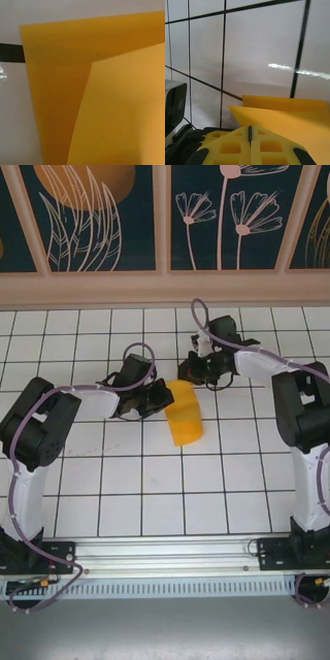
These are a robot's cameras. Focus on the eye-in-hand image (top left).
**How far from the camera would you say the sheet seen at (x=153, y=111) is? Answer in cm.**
9.2 cm.

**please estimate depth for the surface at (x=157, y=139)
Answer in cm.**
9.5 cm or so.

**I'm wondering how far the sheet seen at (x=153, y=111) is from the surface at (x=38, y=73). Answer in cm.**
Just about 4.1 cm.

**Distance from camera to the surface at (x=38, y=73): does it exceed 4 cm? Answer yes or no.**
yes

